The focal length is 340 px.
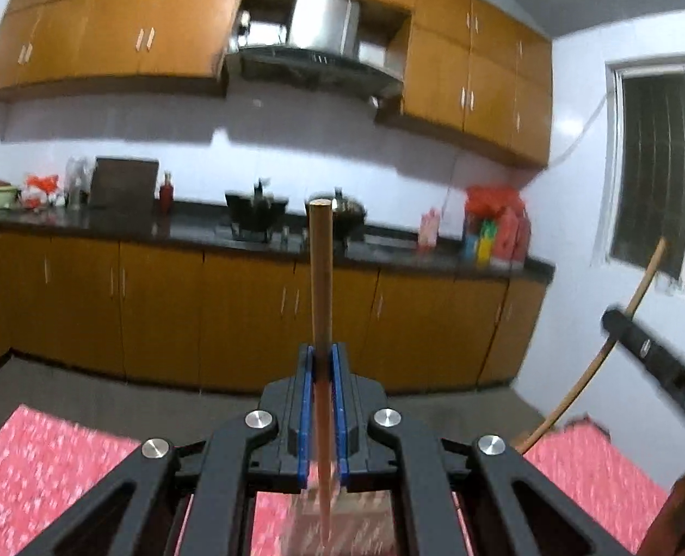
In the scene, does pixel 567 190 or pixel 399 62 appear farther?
pixel 567 190

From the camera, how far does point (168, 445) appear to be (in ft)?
0.202

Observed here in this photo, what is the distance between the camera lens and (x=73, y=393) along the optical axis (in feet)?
3.665

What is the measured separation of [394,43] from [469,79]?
1.579 feet

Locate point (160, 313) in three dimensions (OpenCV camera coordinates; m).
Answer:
(-0.772, 0.158, 1.280)

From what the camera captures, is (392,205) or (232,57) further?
(392,205)

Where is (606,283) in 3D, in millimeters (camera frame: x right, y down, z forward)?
(1442, 44, 1412)

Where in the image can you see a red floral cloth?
[41, 476]

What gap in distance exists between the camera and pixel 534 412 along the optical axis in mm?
1740

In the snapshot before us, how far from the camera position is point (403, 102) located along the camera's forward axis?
151.0 centimetres

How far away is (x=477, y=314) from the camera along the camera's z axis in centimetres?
171.1

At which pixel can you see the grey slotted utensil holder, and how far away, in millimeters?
(340, 533), 269 millimeters

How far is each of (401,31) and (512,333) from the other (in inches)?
73.81

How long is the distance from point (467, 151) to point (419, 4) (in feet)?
3.405

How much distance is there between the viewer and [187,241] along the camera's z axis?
1232mm

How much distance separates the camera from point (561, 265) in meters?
1.736

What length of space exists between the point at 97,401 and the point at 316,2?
2220 millimetres

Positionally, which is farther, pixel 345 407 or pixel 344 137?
pixel 344 137

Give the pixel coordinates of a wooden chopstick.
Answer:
(321, 286)

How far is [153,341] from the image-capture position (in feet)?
4.282
